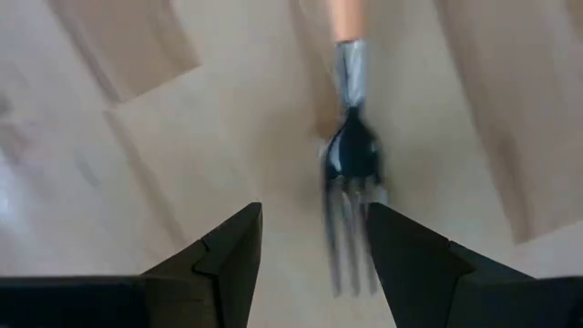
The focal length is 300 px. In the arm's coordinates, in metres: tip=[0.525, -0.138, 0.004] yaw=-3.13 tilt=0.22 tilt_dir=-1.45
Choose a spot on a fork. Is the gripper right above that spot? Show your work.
Fork: at (351, 169)
Where the gripper would land: (320, 214)
Offset right in the picture ≈ 0.010 m
Offset up in the picture ≈ 0.018 m
Picture right, in the arm's axes = (cos(yaw), sin(yaw)) = (cos(-3.13), sin(-3.13)) = (-1.000, -0.012)
Picture up, in the arm's axes = (-sin(yaw), cos(yaw)) = (0.012, -1.000)
Move = offset right · picture right + offset up · picture up = 0.010 · (-1.000, -0.012) + 0.018 · (0.012, -1.000) = (-0.010, -0.018) m
Target = tip + move = (0.525, -0.138) + (-0.010, -0.018) = (0.515, -0.156) m
Length of the move = √((-0.010)² + (-0.018)²) = 0.021 m
Lined up (within 0.02 m)? 0.021 ≥ 0.02, so no
